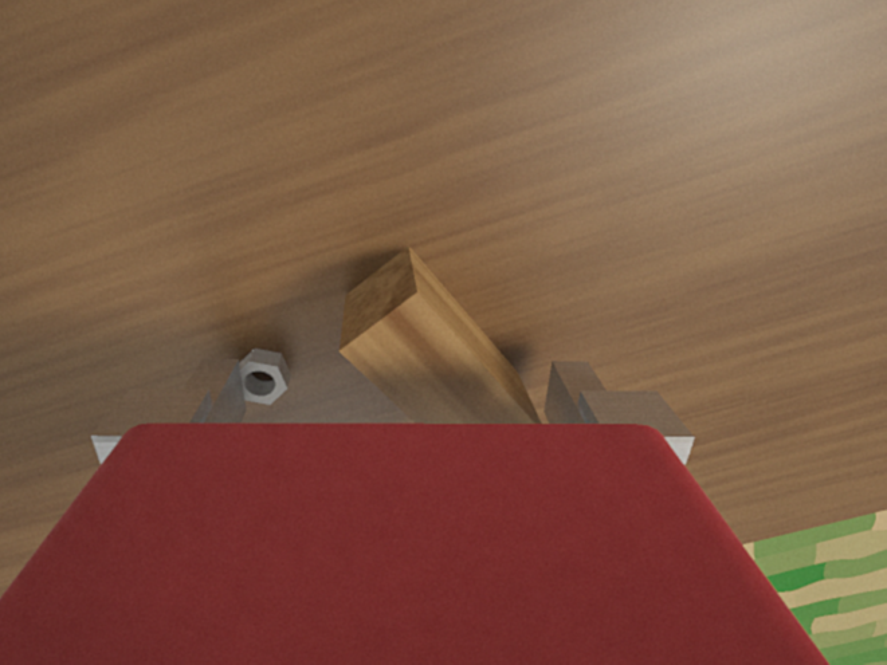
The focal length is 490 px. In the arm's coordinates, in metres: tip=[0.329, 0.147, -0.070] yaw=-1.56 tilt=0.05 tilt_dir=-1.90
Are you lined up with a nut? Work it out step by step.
Nut: pixel (263, 388)
Going straight down, the gripper lands at: (394, 363)
Offset right in the image ~ -0.046 m
Offset up in the image ~ -0.007 m
Image right, in the arm's axes = (cos(yaw), sin(yaw)) = (cos(-1.56), sin(-1.56)) = (0.011, -1.000)
Image up, in the arm's axes = (-sin(yaw), cos(yaw)) = (1.000, 0.011)
Move = offset right * image right + offset up * image up = -0.046 * (0.011, -1.000) + (-0.007) * (1.000, 0.011) = (-0.008, 0.046) m
Goal = tip + move = (0.329, 0.147) + (-0.008, 0.046) = (0.321, 0.193) m
Distance to move = sqrt((-0.008)**2 + 0.046**2) = 0.047 m
Lined up (within 0.02 m)? 0.047 >= 0.02, so no
